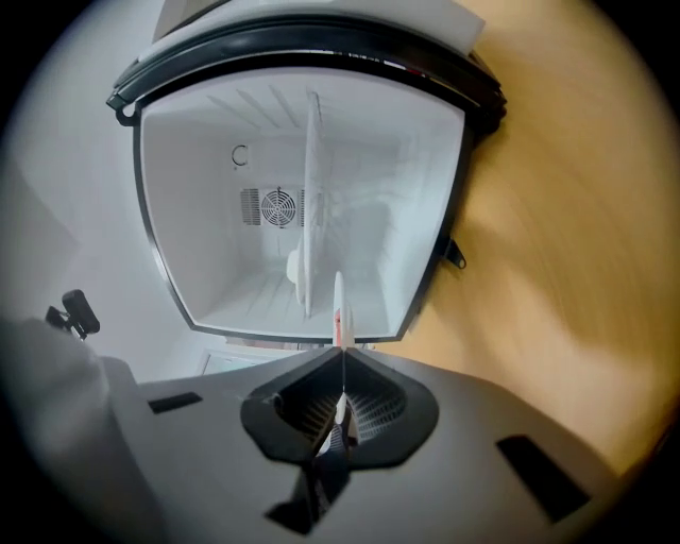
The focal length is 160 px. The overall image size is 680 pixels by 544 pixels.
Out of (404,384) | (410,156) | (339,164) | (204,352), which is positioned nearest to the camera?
(404,384)

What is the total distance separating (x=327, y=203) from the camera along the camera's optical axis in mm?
362

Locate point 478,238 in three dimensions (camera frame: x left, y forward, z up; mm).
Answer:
(-177, 174, 42)

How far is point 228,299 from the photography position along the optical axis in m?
0.310

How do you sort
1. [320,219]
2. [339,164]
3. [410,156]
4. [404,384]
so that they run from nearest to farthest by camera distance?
1. [404,384]
2. [410,156]
3. [339,164]
4. [320,219]

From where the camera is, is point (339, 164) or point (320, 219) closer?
point (339, 164)

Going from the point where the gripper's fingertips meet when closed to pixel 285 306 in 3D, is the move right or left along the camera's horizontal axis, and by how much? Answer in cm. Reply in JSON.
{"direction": "left", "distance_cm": 11.9}

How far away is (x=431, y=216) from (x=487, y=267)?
10.0 centimetres

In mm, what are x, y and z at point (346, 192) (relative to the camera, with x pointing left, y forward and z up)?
(-6, 352, 180)

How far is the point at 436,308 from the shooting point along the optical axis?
257 mm

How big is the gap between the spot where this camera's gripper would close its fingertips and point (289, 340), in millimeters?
219

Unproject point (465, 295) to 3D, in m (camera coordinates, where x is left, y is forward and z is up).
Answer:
(-0.171, 0.194, -0.037)

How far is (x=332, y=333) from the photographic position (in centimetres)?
28.8

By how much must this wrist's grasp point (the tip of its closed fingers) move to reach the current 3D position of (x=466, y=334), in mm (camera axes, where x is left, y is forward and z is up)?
(-178, 78, -37)

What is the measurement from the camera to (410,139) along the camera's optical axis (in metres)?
0.232

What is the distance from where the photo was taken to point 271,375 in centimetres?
6.3

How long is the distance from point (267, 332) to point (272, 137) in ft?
1.307

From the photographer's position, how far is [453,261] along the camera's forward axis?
0.205 m

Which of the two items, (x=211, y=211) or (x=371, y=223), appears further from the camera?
(x=371, y=223)

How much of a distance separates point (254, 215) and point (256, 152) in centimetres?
14.7

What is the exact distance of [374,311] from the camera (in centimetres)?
33.7

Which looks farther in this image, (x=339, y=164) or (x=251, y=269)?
(x=251, y=269)

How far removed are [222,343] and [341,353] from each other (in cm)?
221.0

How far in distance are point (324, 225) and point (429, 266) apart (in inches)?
10.31

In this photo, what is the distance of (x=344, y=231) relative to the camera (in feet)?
1.309

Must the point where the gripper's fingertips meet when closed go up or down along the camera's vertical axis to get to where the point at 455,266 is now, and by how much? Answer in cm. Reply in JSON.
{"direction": "up", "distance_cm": 5.9}

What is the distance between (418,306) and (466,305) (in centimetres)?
9.4
